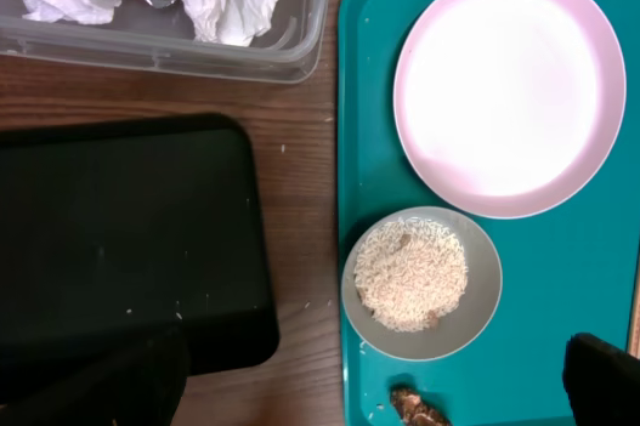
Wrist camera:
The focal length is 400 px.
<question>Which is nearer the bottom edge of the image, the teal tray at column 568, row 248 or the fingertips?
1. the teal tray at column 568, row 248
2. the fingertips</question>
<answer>2.</answer>
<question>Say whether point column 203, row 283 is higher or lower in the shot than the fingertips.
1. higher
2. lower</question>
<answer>1.</answer>
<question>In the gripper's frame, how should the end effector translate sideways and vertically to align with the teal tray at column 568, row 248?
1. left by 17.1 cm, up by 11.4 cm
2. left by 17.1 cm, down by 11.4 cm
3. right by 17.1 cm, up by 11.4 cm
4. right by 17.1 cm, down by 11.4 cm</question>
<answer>4.</answer>
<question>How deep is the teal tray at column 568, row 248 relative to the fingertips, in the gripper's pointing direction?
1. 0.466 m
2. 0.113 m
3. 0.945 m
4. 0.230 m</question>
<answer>4.</answer>
